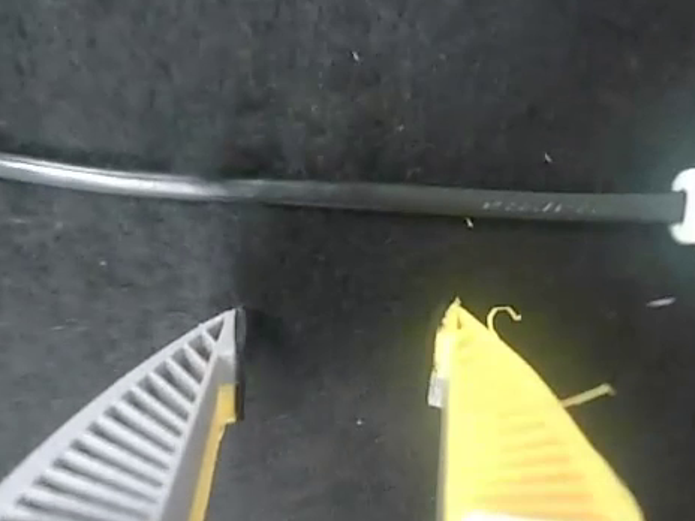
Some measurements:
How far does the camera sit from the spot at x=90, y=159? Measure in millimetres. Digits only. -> 114
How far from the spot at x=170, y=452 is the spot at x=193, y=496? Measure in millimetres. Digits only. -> 8
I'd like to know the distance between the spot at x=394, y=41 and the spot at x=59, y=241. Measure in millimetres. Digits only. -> 68
